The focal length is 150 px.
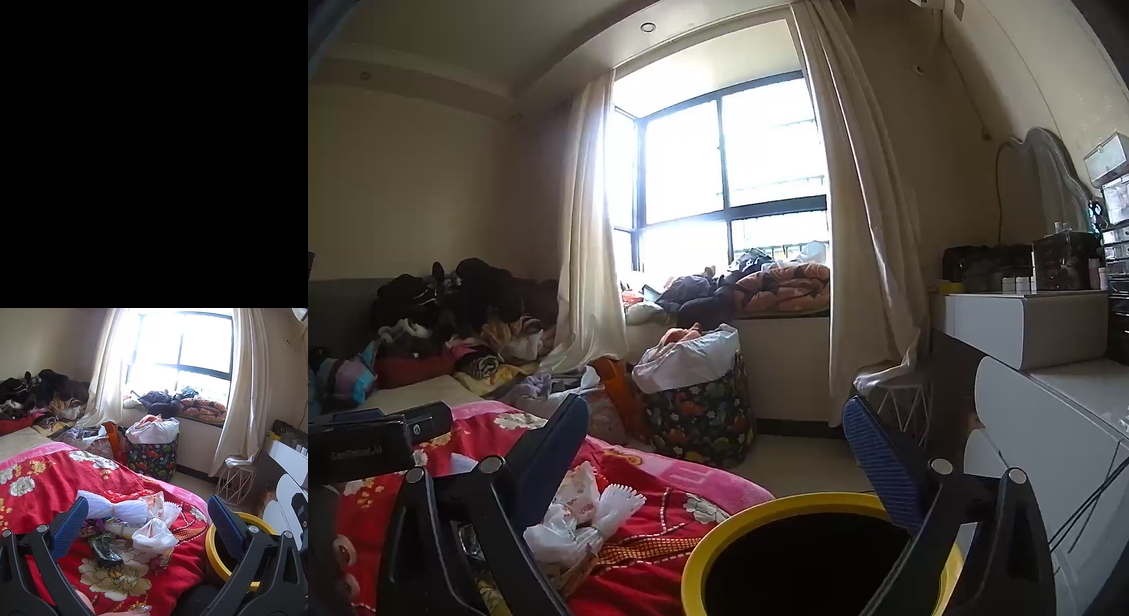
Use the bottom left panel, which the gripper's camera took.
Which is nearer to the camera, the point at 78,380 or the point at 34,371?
the point at 34,371

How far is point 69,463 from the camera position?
518 mm

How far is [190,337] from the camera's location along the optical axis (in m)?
1.70

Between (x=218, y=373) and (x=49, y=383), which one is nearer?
(x=49, y=383)

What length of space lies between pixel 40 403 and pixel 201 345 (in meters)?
2.42

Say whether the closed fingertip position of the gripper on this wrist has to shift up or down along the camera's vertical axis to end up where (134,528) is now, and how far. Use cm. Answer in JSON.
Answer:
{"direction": "down", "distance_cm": 10.0}

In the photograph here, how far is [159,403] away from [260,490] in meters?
1.48

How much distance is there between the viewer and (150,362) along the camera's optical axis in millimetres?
2118

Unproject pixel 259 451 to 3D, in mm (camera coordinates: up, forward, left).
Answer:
(92, 1136, -1017)

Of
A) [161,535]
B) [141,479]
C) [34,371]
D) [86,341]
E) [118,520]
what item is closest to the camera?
[161,535]

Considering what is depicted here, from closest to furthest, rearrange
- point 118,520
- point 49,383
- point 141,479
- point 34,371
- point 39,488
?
point 118,520
point 39,488
point 141,479
point 49,383
point 34,371

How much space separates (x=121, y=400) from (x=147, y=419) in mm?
598

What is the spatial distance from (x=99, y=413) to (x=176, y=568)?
176.6 cm

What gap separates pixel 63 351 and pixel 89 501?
272.5cm

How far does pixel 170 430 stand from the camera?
128.7cm

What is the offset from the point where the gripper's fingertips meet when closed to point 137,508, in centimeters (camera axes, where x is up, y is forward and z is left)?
(-6.2, 15.3, 2.5)

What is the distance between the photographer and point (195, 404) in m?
1.48

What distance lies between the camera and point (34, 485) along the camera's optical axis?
35.3 centimetres

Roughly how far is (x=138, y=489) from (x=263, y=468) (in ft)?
4.65

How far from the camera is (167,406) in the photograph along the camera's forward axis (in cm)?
150.3

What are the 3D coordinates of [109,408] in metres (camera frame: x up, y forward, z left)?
(0.681, 1.697, 0.553)

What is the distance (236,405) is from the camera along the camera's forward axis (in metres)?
1.12

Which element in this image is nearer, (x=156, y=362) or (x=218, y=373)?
(x=218, y=373)

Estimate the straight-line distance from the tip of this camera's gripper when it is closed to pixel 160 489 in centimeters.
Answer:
32.9

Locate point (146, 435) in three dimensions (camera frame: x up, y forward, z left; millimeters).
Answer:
(229, 1240, 61)

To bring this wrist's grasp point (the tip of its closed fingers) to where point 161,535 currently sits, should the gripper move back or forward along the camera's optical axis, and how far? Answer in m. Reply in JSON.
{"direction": "forward", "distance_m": 0.087}

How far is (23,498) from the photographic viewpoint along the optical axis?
0.29m
